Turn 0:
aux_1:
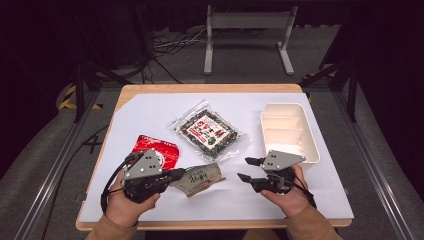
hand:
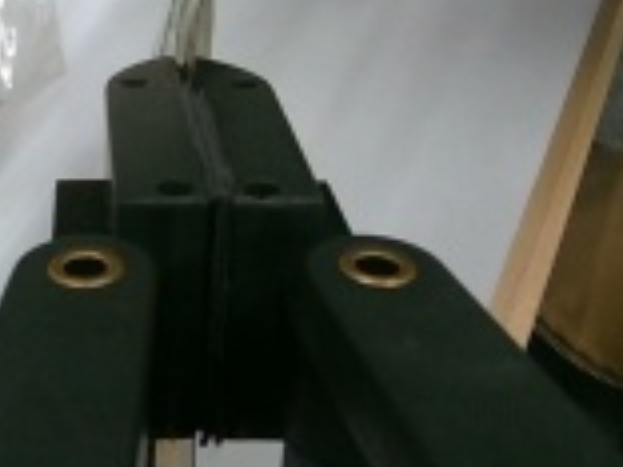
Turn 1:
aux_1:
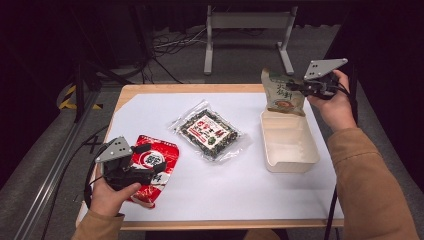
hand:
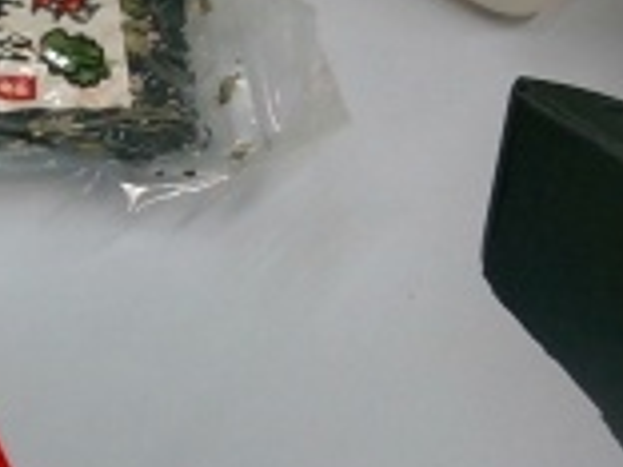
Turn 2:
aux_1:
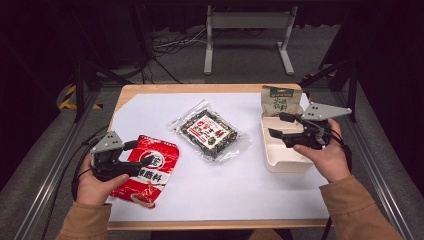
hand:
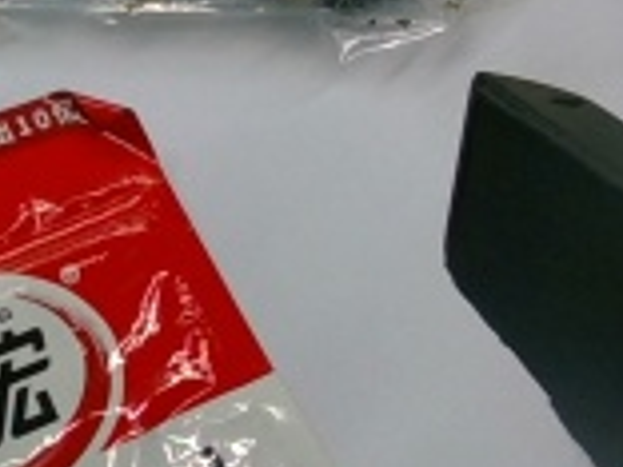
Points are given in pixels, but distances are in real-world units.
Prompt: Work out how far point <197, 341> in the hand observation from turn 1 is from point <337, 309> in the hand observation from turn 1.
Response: 0.050 m

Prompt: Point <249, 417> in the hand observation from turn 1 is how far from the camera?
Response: 0.264 m

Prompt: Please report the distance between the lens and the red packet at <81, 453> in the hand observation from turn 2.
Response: 0.214 m

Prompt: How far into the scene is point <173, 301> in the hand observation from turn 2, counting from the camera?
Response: 0.239 m

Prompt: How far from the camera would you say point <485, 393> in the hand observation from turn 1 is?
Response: 0.293 m

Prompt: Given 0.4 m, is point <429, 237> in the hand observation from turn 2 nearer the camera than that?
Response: yes

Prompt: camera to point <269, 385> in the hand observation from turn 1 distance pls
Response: 0.273 m

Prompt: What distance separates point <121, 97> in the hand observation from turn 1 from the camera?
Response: 0.309 m

